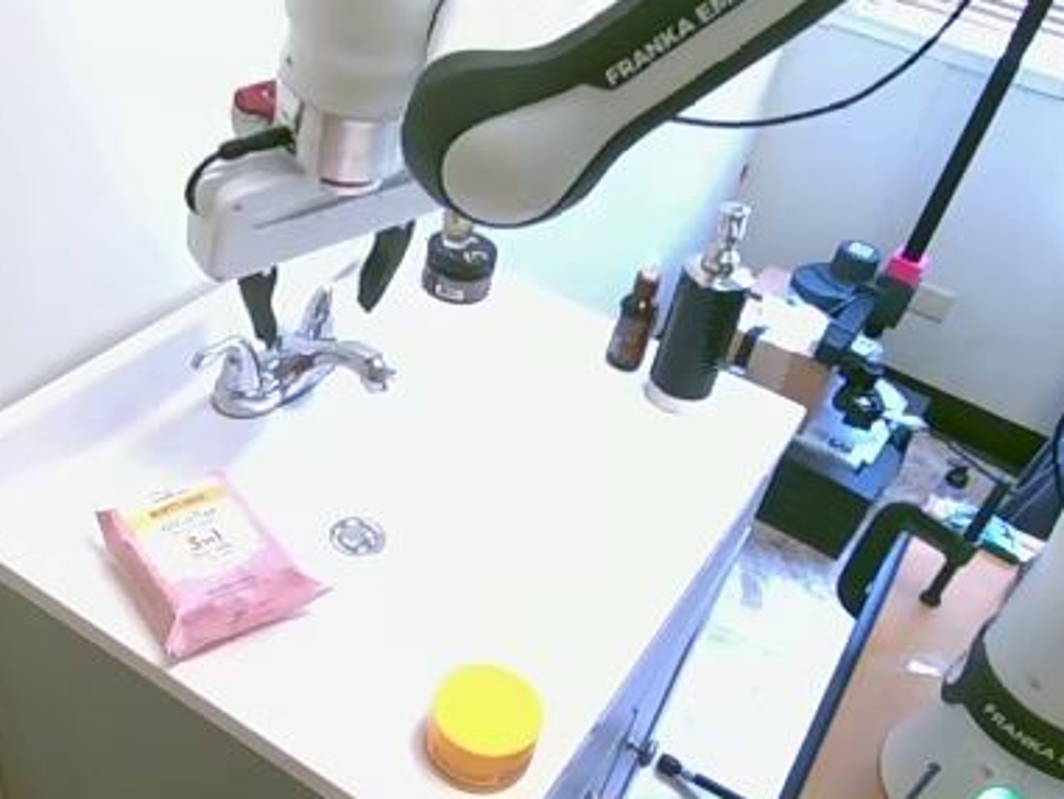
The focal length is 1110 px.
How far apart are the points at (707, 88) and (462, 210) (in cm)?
13.1
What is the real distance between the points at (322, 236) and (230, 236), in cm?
7.3
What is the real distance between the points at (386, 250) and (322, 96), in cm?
18.1
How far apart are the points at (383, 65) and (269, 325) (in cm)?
23.5
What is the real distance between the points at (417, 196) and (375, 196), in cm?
3.7
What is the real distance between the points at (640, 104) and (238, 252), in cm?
28.3
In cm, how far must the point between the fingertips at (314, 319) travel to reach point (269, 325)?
5.5
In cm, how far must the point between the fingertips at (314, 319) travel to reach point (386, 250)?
8.2
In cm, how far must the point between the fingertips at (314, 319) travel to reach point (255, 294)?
8.4
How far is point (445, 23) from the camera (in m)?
0.574
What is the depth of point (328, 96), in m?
0.621
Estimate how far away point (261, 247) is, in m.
0.704
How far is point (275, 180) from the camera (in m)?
0.665
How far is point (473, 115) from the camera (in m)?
0.527
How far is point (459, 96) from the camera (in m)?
0.528
